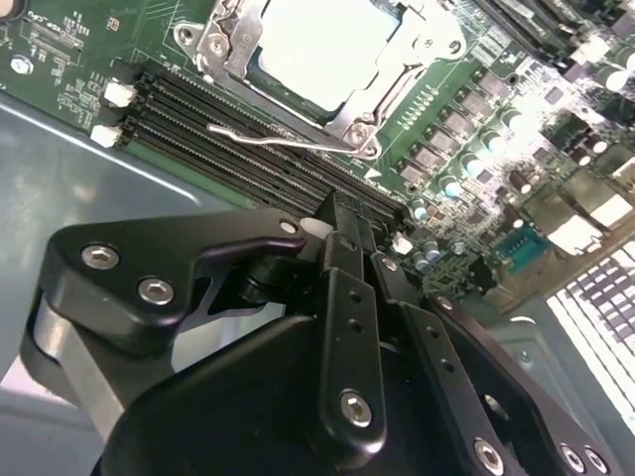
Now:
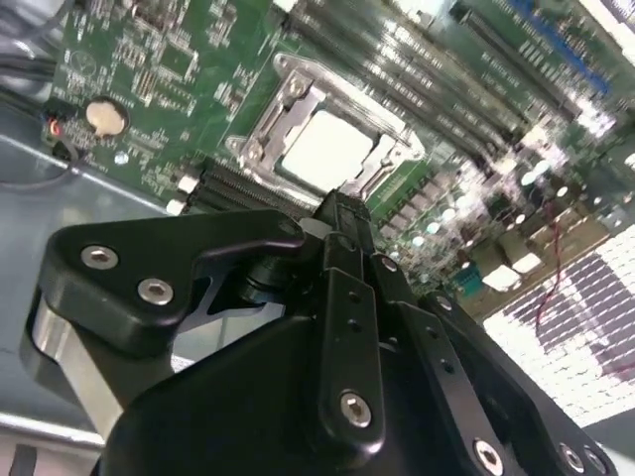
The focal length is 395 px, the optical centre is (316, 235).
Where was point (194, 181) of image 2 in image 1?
[128, 91]
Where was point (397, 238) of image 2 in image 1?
[423, 189]
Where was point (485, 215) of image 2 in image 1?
[546, 149]
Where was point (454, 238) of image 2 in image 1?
[501, 187]
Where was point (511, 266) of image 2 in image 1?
[588, 216]
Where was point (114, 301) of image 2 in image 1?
on the gripper
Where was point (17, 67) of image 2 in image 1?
out of view
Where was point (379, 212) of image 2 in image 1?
[399, 149]
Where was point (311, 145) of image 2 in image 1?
[300, 29]
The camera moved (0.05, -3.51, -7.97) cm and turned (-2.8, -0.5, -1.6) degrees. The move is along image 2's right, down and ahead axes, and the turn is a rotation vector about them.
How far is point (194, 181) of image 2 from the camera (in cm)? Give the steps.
Same point in image 1: (128, 91)
Lens distortion: small
Corrected for the turn = (128, 91) rotated by (2.8, 0.5, 1.6) degrees = (133, 64)
Parallax in y = 64 - 181 = -117 px
Pixels from centre = 64 - 235 = -171 px
Depth = (focal length × move down - pixels from centre × move ahead) / parallax = (395 × (-3.51) - (-171) × (-7.97)) / (-117) = (-1386.45 - 1362.87) / (-117) = -2749.32 / (-117) = 23.5 cm
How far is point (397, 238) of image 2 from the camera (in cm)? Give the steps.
Same point in image 1: (423, 189)
Lens distortion: small
Corrected for the turn = (423, 189) rotated by (2.8, 0.5, 1.6) degrees = (429, 172)
Parallax in y = 172 - 238 = -66 px
Pixels from centre = 172 - 235 = -63 px
Depth = (focal length × move down - pixels from centre × move ahead) / parallax = (395 × (-3.51) - (-63) × (-7.97)) / (-66) = (-1386.45 - 502.11) / (-66) = -1888.56 / (-66) = 28.6 cm
